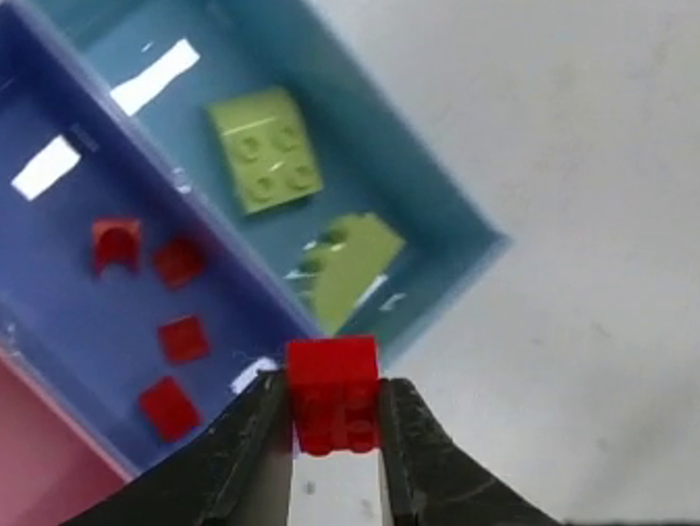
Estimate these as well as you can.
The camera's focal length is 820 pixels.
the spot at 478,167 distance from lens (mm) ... 370
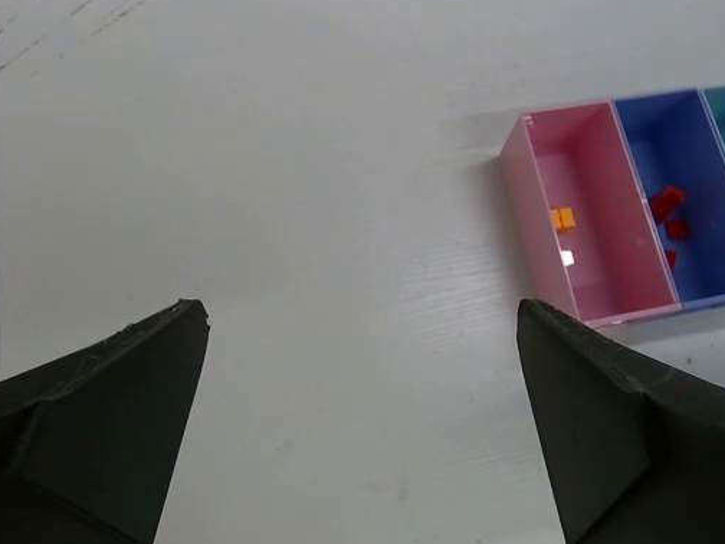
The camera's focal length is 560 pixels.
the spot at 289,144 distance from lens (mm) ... 484
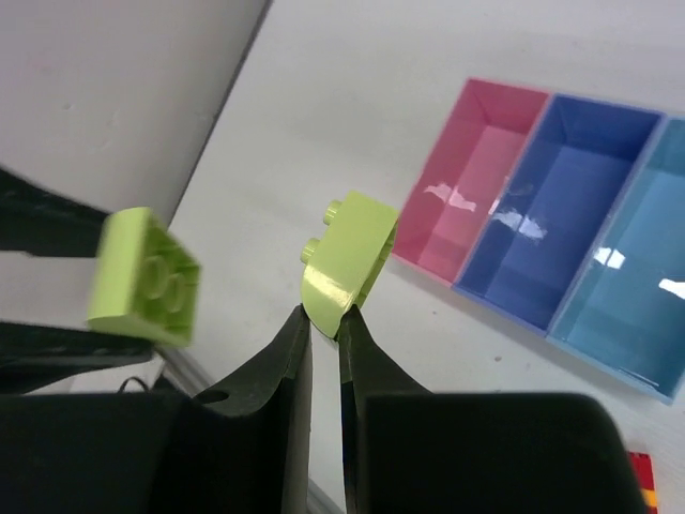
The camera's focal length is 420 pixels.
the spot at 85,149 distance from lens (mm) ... 609
